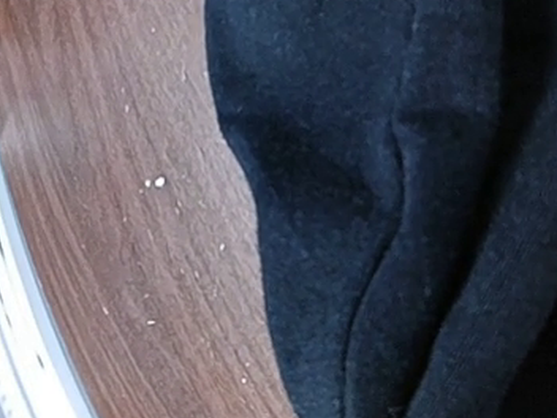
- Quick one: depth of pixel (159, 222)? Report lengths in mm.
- Looks like 178 mm.
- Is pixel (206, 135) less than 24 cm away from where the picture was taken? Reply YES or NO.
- YES
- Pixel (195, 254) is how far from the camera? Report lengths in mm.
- Maybe 166 mm.
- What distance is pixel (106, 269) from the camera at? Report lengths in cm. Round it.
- The camera is 21 cm from pixel (106, 269).
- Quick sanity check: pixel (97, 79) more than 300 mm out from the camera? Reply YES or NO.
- NO
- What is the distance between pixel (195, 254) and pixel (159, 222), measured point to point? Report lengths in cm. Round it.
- My estimate is 2 cm.
